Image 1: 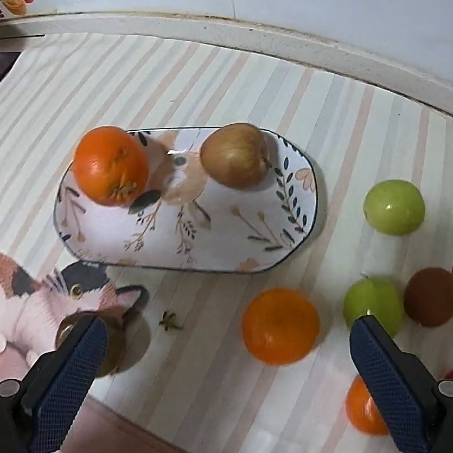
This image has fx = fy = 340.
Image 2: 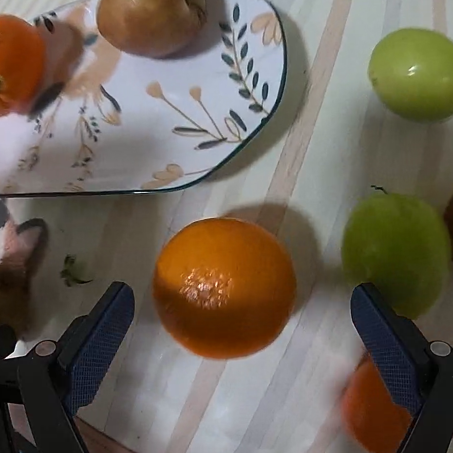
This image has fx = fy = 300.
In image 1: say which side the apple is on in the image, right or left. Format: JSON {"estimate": "right"}
